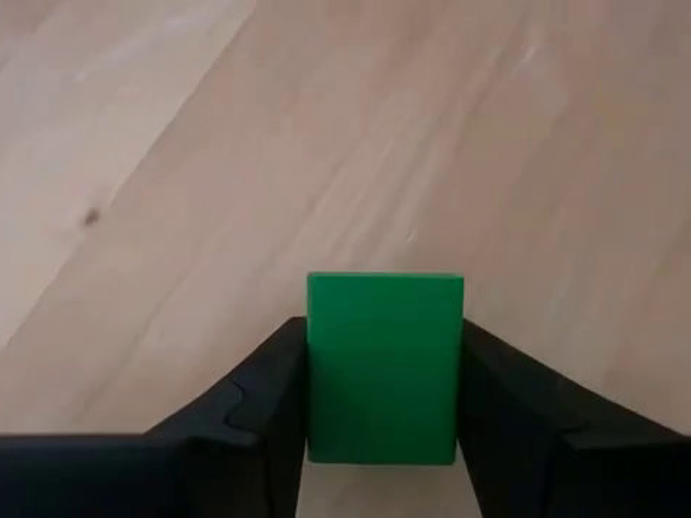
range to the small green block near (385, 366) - 9 centimetres
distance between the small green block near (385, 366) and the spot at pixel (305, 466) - 5 centimetres
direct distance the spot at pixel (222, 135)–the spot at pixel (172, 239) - 3 centimetres
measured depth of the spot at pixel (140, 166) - 12 centimetres
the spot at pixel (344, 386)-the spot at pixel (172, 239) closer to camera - the spot at pixel (344, 386)
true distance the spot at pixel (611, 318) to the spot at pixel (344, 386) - 9 centimetres
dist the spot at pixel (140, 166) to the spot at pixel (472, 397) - 10 centimetres
